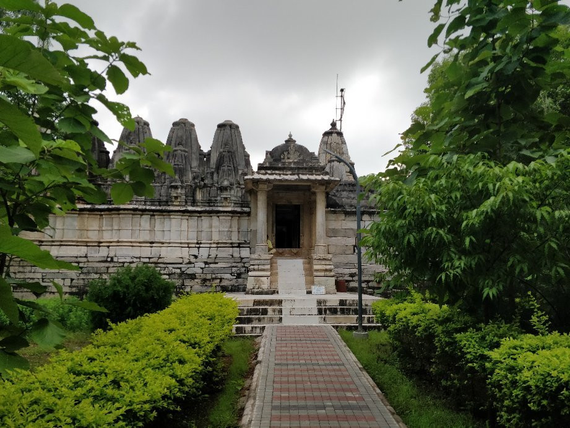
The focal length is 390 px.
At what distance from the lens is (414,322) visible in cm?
616

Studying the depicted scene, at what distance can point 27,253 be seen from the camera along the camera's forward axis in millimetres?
960

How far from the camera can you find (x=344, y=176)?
22094 millimetres

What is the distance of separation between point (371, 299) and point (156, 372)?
377 inches

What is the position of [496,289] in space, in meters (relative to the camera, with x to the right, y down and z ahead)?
(2.23, 0.80, 4.17)

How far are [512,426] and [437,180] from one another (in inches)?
104

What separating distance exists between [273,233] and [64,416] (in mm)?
13740

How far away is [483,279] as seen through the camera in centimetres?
434

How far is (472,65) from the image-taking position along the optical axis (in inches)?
151

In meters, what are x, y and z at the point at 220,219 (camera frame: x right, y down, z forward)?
(-2.46, 0.21, 14.98)

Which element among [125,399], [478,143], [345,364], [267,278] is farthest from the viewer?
[267,278]

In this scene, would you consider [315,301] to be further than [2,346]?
Yes

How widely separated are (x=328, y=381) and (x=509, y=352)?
8.90ft

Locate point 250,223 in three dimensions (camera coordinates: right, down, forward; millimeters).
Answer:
(-1284, 350, 14898)

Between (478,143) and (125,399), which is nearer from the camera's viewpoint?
(125,399)

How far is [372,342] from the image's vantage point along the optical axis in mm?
8680

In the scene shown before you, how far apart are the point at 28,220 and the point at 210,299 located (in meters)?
7.04

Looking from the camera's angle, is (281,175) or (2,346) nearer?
(2,346)

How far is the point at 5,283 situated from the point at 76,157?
0.68 m

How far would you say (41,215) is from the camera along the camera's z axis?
1824mm

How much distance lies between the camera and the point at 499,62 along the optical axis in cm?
359

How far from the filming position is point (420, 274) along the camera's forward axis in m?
4.73

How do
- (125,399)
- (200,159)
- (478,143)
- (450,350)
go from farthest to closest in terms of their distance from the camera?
(200,159) > (450,350) > (478,143) > (125,399)
